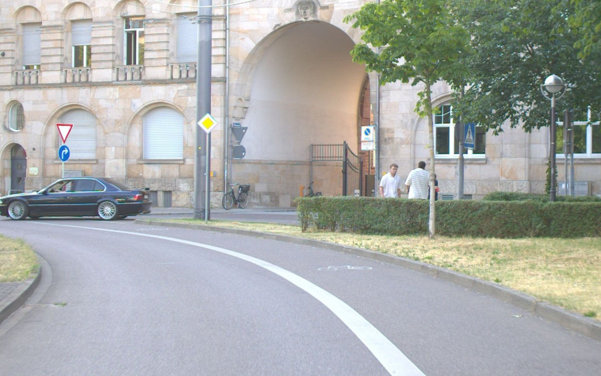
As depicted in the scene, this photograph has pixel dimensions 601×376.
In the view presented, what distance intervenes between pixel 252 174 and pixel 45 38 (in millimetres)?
13183

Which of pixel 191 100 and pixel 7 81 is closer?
pixel 191 100

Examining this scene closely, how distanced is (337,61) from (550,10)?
1357 inches

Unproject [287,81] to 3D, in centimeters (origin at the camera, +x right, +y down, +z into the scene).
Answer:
(-56, -467, 6026)

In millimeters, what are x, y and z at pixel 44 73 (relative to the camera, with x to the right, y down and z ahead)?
(-12000, -5342, 64118)

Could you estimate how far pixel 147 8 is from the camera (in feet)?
198

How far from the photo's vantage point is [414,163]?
53646mm

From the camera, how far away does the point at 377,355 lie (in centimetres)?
1326

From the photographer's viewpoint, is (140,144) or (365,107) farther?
(365,107)

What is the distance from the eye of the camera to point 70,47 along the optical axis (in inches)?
2464

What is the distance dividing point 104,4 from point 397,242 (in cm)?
3539

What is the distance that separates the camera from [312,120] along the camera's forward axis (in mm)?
62717

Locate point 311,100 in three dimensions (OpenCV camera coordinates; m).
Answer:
(0.51, -3.97, 62.45)

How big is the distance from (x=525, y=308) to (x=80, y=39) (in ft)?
159

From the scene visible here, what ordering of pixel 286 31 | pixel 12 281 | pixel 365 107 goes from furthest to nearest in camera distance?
1. pixel 365 107
2. pixel 286 31
3. pixel 12 281

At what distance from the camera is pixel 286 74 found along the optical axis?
59.8 metres

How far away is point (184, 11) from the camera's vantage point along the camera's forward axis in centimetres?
5931

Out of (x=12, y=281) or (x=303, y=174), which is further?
(x=303, y=174)

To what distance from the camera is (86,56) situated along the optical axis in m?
62.6

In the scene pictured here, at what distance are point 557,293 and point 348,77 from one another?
46506 millimetres

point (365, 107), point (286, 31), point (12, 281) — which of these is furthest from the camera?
point (365, 107)

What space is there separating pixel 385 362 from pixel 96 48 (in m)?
51.4

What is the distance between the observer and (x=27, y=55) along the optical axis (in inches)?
2517
